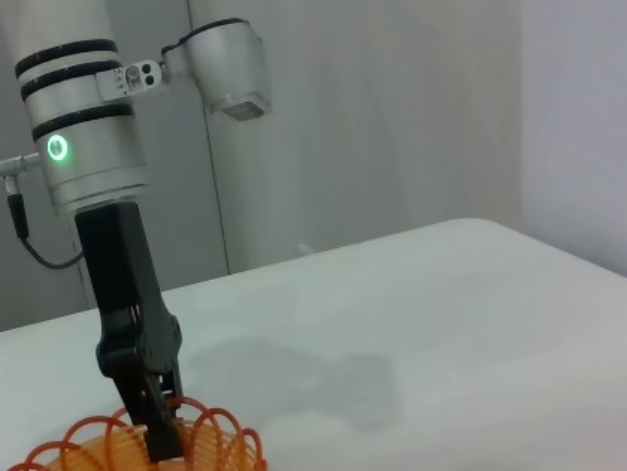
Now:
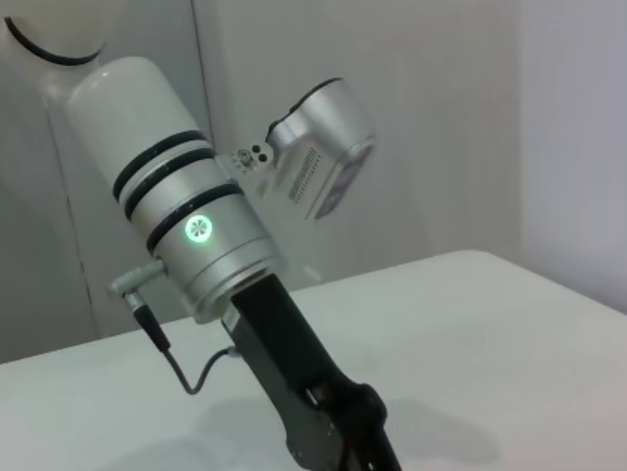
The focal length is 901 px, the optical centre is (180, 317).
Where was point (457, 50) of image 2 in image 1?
[453, 14]
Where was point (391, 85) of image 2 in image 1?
[387, 53]
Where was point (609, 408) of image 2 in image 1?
[605, 369]
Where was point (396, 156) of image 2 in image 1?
[391, 125]
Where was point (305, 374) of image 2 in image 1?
moved
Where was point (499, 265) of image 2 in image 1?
[494, 231]
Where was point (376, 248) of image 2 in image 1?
[371, 220]
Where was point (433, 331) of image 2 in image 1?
[427, 295]
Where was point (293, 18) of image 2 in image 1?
out of view
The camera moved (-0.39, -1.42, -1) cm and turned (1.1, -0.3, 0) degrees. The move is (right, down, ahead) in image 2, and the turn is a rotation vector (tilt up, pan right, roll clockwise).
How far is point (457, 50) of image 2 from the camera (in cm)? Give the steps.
In image 1: (453, 14)
Lens distortion: small
With the camera's turn undone = (453, 14) rotated by (-1.1, 0.3, 0) degrees = (456, 33)
Parallax in y = 33 - 50 = -17 px
Pixels from centre = 33 - 317 = -284 px
Depth = (focal length * move down - pixels from centre * move ahead) / parallax = (901 * (-1.42) - (-284) * (-1)) / (-17) = (-1279.42 - 284) / (-17) = -1563.42 / (-17) = 92.0 cm
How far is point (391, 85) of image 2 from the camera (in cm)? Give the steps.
In image 1: (387, 53)
Lens distortion: small
With the camera's turn undone = (387, 53) rotated by (-1.1, 0.3, 0) degrees = (391, 71)
Parallax in y = 71 - 85 = -14 px
Pixels from centre = 71 - 317 = -246 px
Depth = (focal length * move down - pixels from centre * move ahead) / parallax = (901 * (-1.42) - (-246) * (-1)) / (-14) = (-1279.42 - 246) / (-14) = -1525.42 / (-14) = 109.0 cm
